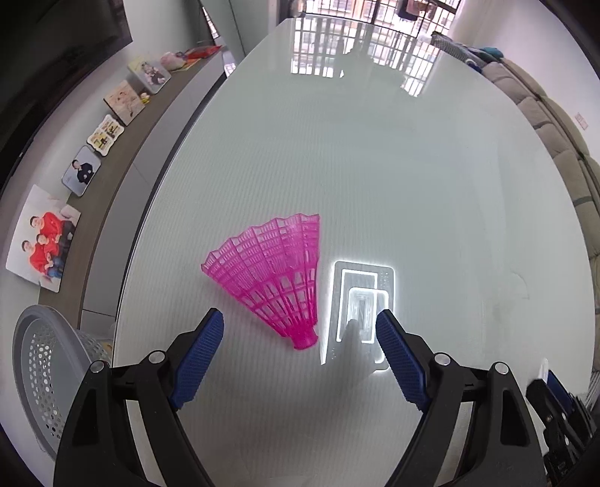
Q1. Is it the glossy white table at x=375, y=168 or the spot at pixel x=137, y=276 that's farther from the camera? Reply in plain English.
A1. Of the glossy white table at x=375, y=168 and the spot at pixel x=137, y=276, the camera is farther from the glossy white table at x=375, y=168.

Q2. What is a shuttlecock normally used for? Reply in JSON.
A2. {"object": "shuttlecock", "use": "hitting back and forth in badminton"}

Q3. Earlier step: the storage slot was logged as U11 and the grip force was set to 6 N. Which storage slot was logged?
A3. Slot U11

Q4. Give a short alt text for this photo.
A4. Robot gripper above a shuttlecock on a table

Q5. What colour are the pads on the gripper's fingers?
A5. The gripper's finger pads are blue.

